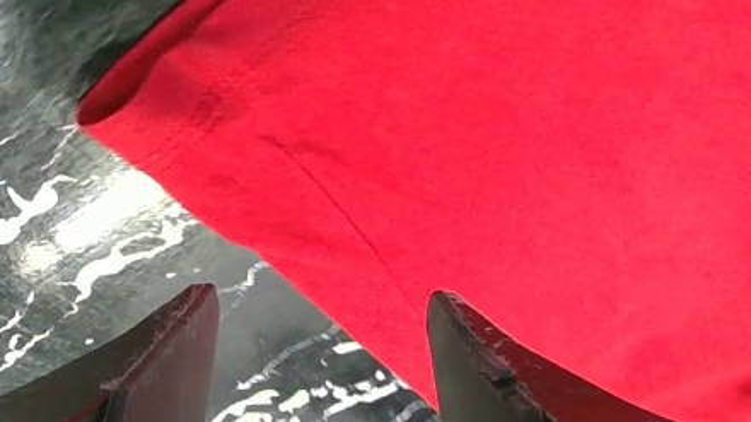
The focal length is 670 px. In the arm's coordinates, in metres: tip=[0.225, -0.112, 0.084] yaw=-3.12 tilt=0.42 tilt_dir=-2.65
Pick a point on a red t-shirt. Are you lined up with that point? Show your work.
Red t-shirt: at (541, 72)
Where the gripper would land: (233, 143)
Error right in the picture ≈ 0.114 m
Error up in the picture ≈ 0.004 m
Picture right, in the arm's axes = (cos(yaw), sin(yaw)) = (cos(-3.12), sin(-3.12)) = (-1.000, -0.022)
Picture up, in the arm's axes = (-sin(yaw), cos(yaw)) = (0.022, -1.000)
Move = error right × picture right + error up × picture up = 0.114 × (-1.000, -0.022) + 0.004 × (0.022, -1.000) = (-0.114, -0.007) m
Goal = tip + move = (0.225, -0.112) + (-0.114, -0.007) = (0.111, -0.119) m
Distance to move = √((-0.114)² + (-0.007)²) = 0.114 m
Lined up (within 0.02 m)? 0.114 ≥ 0.02, so no
